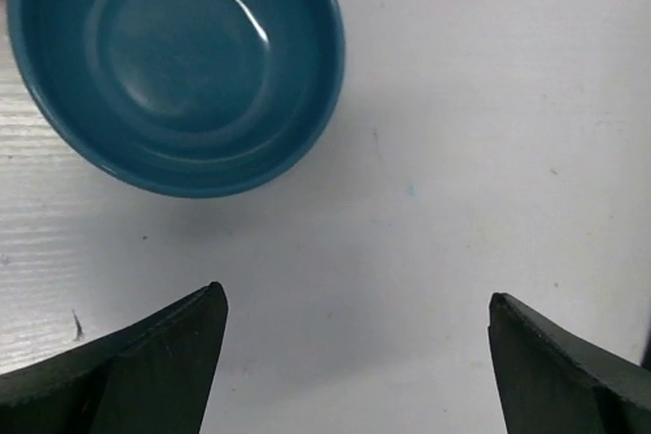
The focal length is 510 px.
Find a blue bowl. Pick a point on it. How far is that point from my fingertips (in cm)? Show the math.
Where the fingertips would meet: pixel (356, 301), depth ≈ 14.9 cm
Blue bowl: pixel (178, 46), depth ≈ 21.6 cm
Ahead = object depth − fingertip depth = 21.6 − 14.9 = 6.7 cm
Right of the fingertips ≈ -7.8 cm
Down from the fingertips ≈ -10.0 cm
Distance = √(ahead² + right² + down²) = √(6.7² + (-7.8)² + (-10.0)²) = 14.3 cm
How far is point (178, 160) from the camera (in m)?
0.215
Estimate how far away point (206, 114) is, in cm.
22.5
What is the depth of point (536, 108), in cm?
31.2
